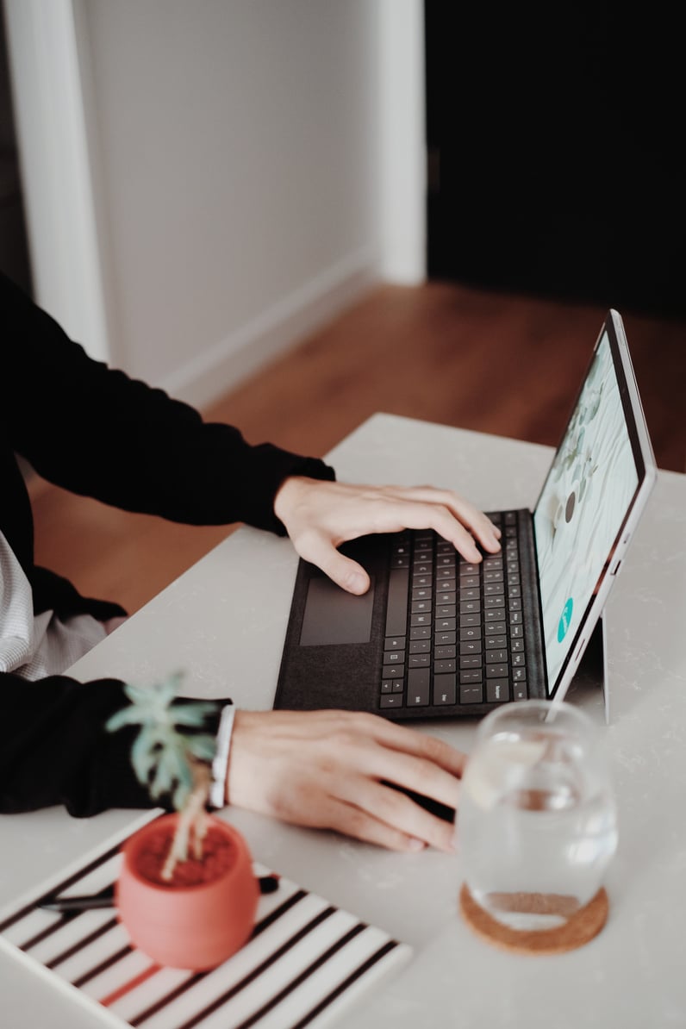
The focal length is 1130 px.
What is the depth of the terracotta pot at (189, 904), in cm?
59.1
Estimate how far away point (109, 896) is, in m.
0.65
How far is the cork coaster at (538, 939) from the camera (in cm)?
63.5
